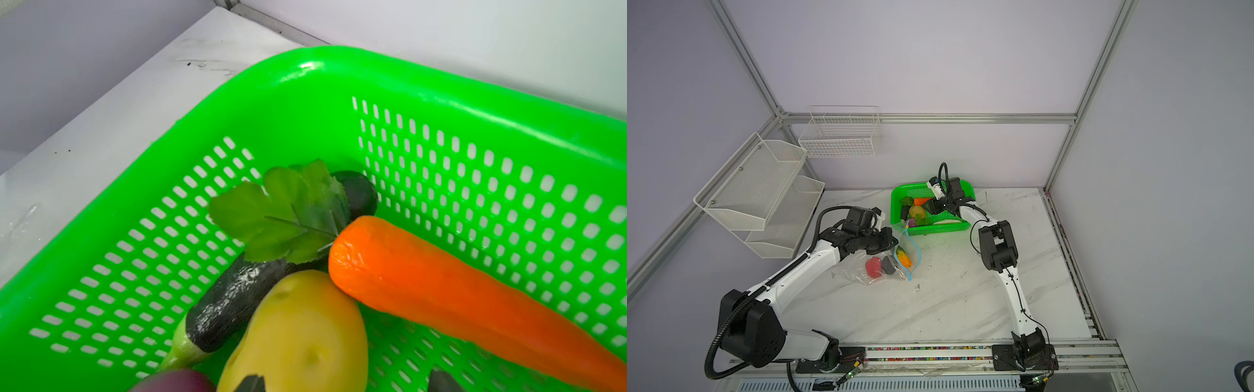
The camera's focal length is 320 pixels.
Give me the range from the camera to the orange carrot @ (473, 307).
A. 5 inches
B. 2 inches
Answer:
A
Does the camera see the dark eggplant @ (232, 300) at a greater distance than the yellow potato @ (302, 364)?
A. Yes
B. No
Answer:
A
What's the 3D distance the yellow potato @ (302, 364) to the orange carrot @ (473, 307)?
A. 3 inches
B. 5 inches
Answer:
A
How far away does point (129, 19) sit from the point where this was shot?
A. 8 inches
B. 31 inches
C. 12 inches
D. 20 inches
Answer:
D
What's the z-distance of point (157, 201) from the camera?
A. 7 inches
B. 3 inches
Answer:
A
